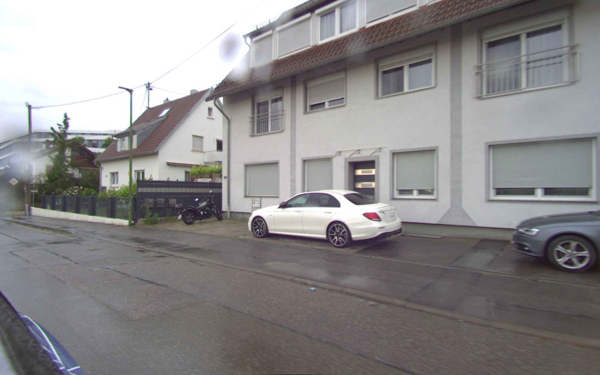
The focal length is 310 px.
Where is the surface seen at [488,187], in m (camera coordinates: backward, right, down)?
(-8.53, 5.28, 0.04)

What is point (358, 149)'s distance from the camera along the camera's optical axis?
11.0m

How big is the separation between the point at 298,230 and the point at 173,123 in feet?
57.4

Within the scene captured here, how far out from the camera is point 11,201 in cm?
3477

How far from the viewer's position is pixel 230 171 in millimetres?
15587

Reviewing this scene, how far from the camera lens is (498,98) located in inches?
330

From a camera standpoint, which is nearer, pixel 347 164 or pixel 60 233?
pixel 347 164

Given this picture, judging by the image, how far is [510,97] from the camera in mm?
8215

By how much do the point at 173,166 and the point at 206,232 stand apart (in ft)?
43.0

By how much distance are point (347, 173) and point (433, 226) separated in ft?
11.0

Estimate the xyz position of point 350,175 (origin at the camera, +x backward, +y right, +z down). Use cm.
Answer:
(-1139, 201, -39)

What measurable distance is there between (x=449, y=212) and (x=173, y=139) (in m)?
19.2

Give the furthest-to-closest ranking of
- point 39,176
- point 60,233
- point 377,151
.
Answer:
point 39,176 > point 60,233 > point 377,151

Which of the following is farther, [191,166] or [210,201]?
[191,166]

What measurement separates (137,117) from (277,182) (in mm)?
23074

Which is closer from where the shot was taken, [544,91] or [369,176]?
[544,91]

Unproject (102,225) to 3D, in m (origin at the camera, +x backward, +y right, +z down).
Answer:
(-14.87, -9.21, 1.80)

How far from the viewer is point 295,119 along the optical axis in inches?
508

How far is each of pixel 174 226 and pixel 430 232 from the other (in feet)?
32.2

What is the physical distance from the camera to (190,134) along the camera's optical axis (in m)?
23.6

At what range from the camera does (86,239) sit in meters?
10.8

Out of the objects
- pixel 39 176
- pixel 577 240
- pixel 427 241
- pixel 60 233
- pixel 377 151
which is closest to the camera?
pixel 577 240

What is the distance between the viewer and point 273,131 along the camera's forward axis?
44.9 ft
